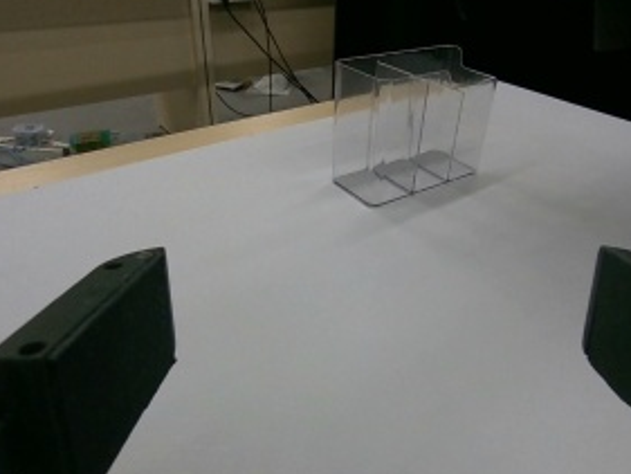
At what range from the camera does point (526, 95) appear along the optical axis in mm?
682

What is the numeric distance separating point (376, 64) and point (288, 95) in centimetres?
200.1

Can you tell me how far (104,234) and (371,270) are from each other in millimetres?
190

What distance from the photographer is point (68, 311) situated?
7.1cm

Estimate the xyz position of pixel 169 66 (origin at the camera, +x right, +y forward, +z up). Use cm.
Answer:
(-49.5, 168.2, 58.2)

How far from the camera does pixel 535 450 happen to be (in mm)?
213

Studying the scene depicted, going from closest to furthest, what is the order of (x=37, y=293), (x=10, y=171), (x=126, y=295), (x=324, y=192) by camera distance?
(x=126, y=295) < (x=37, y=293) < (x=324, y=192) < (x=10, y=171)

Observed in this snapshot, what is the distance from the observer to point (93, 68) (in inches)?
61.28

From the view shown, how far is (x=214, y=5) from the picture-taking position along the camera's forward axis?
5.388 ft

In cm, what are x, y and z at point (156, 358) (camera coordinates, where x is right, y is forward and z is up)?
(-2.8, 8.8, -2.2)

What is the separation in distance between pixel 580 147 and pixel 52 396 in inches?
22.69

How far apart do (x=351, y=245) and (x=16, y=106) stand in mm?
1529

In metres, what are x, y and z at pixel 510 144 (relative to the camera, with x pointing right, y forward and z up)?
(0.213, 0.518, 0.100)

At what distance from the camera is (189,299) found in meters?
0.296

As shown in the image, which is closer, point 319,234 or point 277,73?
point 319,234

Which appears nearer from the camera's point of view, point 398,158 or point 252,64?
point 398,158

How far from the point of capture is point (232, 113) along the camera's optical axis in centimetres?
230.3

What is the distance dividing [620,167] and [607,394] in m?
0.327

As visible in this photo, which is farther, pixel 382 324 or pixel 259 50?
pixel 259 50

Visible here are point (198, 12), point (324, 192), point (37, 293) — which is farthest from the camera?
point (198, 12)

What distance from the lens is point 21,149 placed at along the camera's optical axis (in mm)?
2038

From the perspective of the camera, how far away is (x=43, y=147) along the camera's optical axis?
6.768 feet

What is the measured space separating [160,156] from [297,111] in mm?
199
